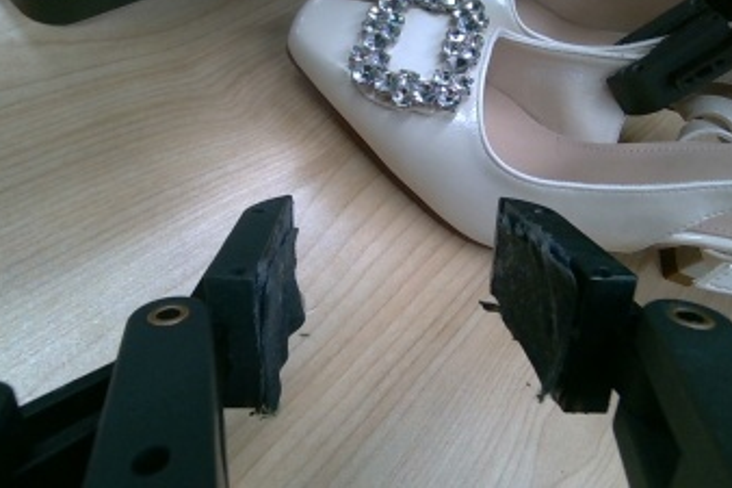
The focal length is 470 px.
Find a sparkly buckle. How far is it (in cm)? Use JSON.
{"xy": [401, 90], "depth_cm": 15.3}
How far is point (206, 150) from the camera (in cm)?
16.3
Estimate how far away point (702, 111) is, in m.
0.18
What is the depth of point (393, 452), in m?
0.14
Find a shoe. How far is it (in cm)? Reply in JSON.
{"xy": [516, 142], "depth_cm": 18.4}
